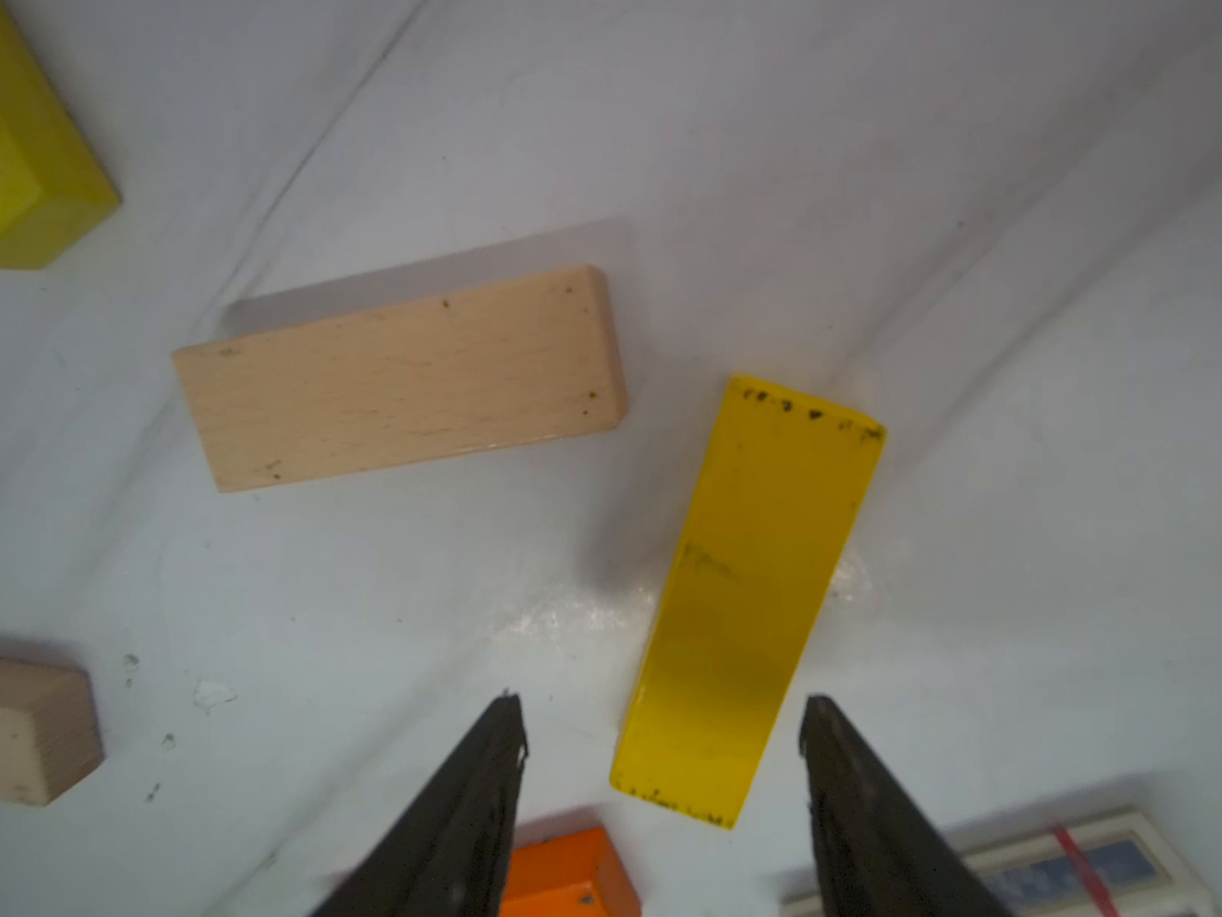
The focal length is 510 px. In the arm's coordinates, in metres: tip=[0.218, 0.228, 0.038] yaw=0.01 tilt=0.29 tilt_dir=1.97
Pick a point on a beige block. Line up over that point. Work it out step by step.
Beige block: at (402, 380)
Spot straight below the gripper: (667, 691)
Gap right in the image ≈ -0.052 m
Gap up in the image ≈ 0.060 m
Image right, in the arm's axes = (cos(yaw), sin(yaw)) = (cos(0.01), sin(0.01)) = (1.000, 0.010)
Image up, in the arm's axes = (-sin(yaw), cos(yaw)) = (-0.010, 1.000)
Move = gap right × image right + gap up × image up = -0.052 × (1.000, 0.010) + 0.060 × (-0.010, 1.000) = (-0.053, 0.059) m
Target = tip + move = (0.218, 0.228) + (-0.053, 0.059) = (0.165, 0.287) m
Distance to move = √((-0.053)² + 0.059²) = 0.079 m
Lined up before the move (within 0.02 m)? 0.079 ≥ 0.02, so no
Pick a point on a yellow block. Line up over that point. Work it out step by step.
Yellow block: at (752, 587)
Spot straight below the gripper: (667, 691)
Gap right in the image ≈ 0.017 m
Gap up in the image ≈ 0.023 m
Image right, in the arm's axes = (cos(yaw), sin(yaw)) = (cos(0.01), sin(0.01)) = (1.000, 0.010)
Image up, in the arm's axes = (-sin(yaw), cos(yaw)) = (-0.010, 1.000)
Move = gap right × image right + gap up × image up = 0.017 × (1.000, 0.010) + 0.023 × (-0.010, 1.000) = (0.017, 0.023) m
Target = tip + move = (0.218, 0.228) + (0.017, 0.023) = (0.235, 0.251) m
Distance to move = √(0.017² + 0.023²) = 0.029 m
Lined up before the move (within 0.02 m)? 0.029 ≥ 0.02, so no
